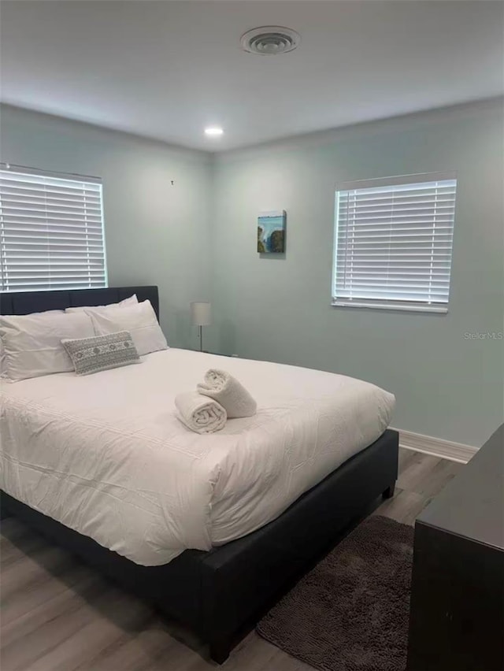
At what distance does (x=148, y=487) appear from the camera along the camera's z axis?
5.91 ft

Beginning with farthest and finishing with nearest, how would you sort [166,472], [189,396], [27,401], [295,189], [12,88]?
[295,189] > [12,88] > [27,401] > [189,396] > [166,472]

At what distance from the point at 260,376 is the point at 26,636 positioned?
1732 mm

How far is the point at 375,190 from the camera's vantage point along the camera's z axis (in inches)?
151

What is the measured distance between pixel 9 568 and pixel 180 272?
9.81 ft

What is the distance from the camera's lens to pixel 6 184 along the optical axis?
335 centimetres

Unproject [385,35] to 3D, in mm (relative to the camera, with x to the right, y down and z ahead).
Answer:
(635, -1428, 2223)

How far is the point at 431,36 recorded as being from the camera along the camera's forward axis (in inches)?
88.4

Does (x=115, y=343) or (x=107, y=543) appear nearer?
(x=107, y=543)

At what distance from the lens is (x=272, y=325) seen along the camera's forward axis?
4582mm

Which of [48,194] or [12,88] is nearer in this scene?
[12,88]

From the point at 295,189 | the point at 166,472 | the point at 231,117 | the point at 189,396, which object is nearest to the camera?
the point at 166,472

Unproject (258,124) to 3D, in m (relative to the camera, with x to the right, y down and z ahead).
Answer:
(0.05, -1.68, 3.73)

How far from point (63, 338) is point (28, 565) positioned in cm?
137

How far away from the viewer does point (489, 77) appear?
9.08 feet

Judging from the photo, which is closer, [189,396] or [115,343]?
[189,396]

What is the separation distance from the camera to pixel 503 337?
3326 mm

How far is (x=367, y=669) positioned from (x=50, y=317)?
2664mm

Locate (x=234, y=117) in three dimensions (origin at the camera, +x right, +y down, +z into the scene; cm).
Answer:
(-13, -164, 353)

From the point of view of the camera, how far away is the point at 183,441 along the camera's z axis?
75.1 inches

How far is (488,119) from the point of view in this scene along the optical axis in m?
3.22

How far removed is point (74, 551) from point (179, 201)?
10.8ft

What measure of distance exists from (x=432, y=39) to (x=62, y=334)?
271 cm
